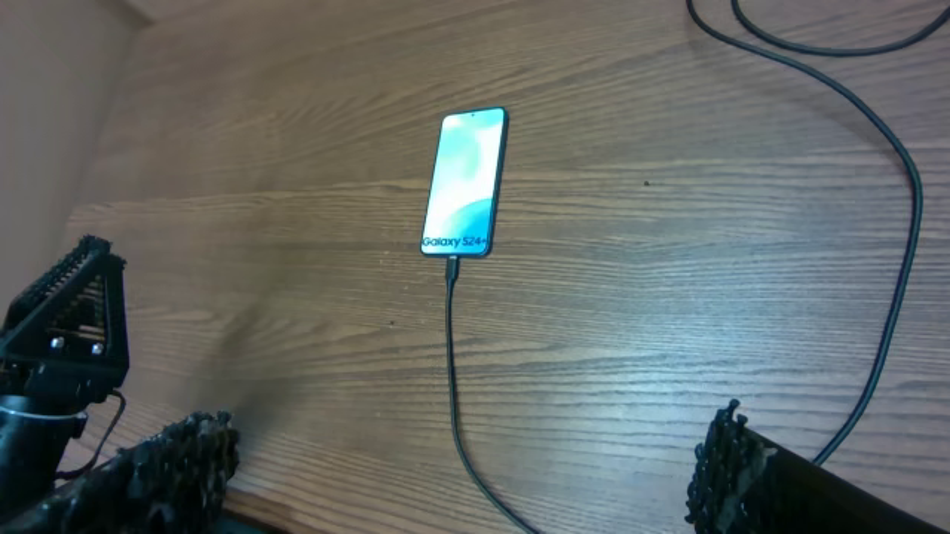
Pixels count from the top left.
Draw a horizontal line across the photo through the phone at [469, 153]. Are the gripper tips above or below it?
Below.
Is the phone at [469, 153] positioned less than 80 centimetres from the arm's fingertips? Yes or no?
Yes.
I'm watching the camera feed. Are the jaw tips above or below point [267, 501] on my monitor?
Above.
